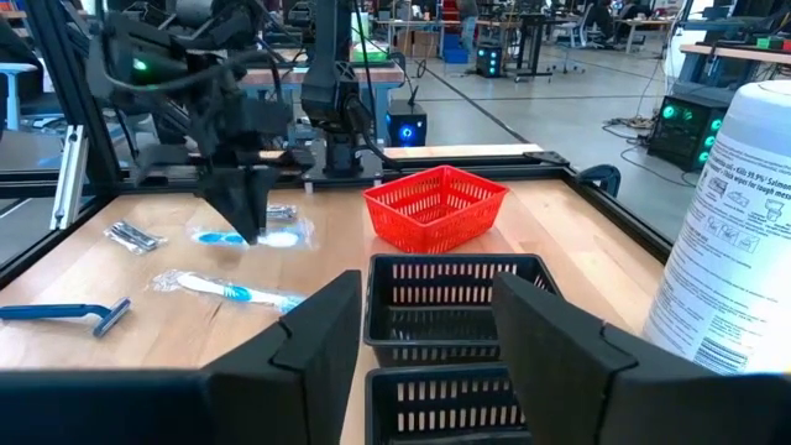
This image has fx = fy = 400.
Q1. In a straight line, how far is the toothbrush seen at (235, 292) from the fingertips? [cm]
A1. It's 33.6 centimetres.

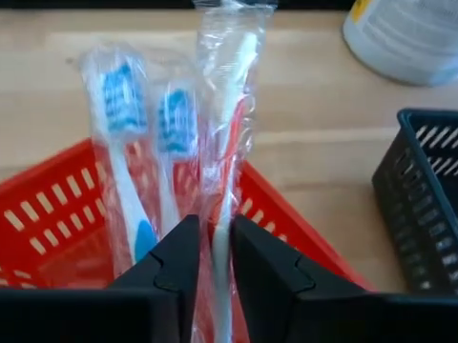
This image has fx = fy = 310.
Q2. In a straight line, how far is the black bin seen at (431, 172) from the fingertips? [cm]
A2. It's 11.3 centimetres.

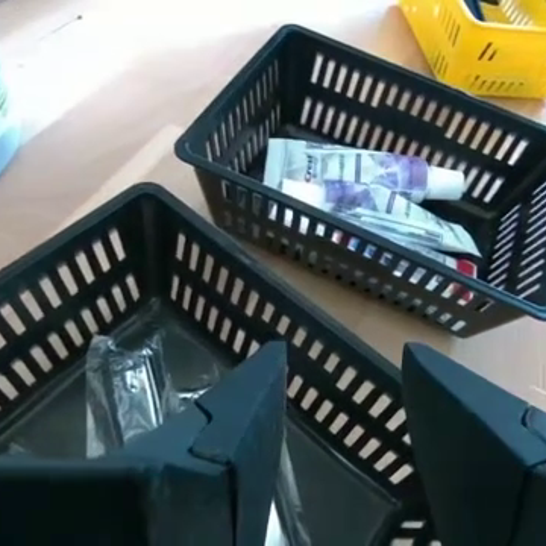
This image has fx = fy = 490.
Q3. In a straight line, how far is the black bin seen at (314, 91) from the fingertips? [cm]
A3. It's 19.2 centimetres.

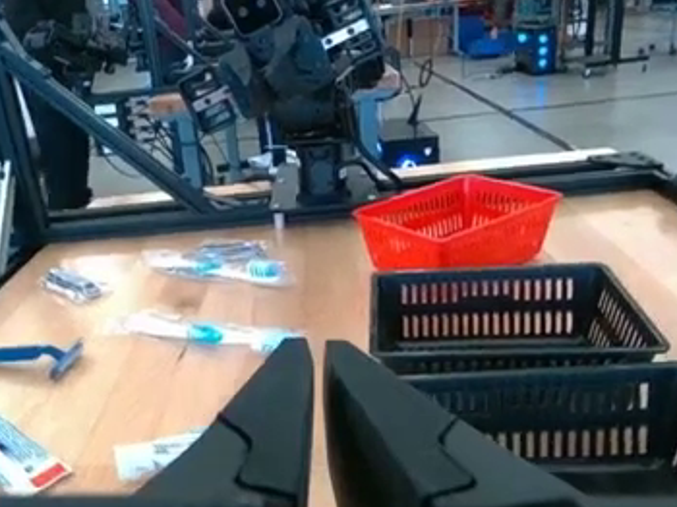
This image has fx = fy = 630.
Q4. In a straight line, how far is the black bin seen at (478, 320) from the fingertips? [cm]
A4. It's 36.2 centimetres.

